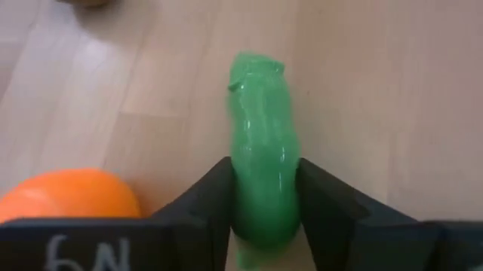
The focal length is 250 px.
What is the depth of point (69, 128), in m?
0.146
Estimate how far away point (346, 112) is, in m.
0.113
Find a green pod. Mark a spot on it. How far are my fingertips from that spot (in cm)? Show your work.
Where the fingertips would meet: at (264, 174), depth ≈ 10.9 cm
Green pod: at (264, 140), depth ≈ 9.5 cm
Ahead = object depth − fingertip depth = 9.5 − 10.9 = -1.4 cm
Right of the fingertips ≈ -0.1 cm
Down from the fingertips ≈ -1.6 cm
Straight-line distance = √(ahead² + right² + down²) = √((-1.4)² + (-0.1)² + (-1.6)²) = 2.1 cm
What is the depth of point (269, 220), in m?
0.089
